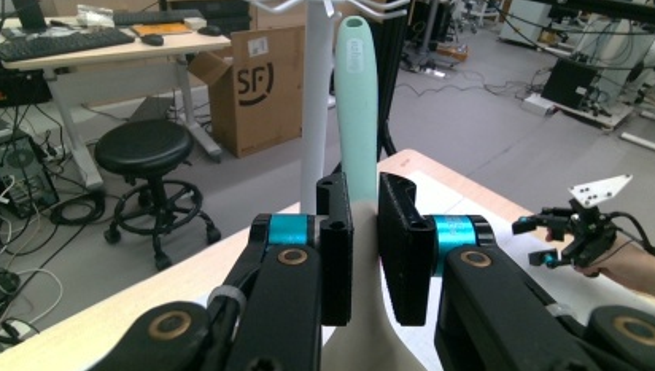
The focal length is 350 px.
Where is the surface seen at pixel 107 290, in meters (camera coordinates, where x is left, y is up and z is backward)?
(0.785, -0.374, -1.224)

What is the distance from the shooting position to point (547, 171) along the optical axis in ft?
7.272

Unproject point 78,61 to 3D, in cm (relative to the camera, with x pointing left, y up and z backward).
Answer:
(90.3, 45.0, -124.8)

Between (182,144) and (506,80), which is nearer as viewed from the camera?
(182,144)

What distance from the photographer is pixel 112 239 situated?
1364 millimetres

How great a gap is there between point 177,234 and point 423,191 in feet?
3.649

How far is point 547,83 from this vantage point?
301.6cm

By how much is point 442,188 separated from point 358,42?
69.5 centimetres

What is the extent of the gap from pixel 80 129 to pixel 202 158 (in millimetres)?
792

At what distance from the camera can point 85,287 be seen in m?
1.227

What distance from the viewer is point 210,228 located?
143.2 cm

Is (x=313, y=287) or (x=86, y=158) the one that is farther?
(x=86, y=158)

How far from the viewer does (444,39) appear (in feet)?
14.127

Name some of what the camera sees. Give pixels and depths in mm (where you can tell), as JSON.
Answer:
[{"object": "utensil", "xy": [358, 91], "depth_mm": 129}, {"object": "white stand", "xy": [315, 97]}]

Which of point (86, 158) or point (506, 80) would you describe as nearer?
point (86, 158)

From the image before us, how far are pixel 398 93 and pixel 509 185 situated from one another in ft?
4.536

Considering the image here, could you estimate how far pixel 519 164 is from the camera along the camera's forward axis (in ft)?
7.402

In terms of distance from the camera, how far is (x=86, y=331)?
45.6 cm
